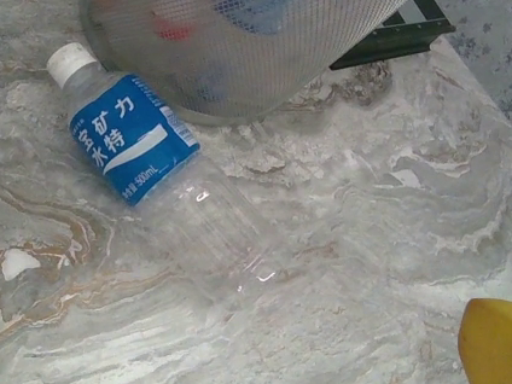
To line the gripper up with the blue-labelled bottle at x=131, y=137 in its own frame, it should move 2.2 inches to the left and 1.9 inches down.
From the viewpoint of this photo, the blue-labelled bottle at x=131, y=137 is 11.6 inches away.
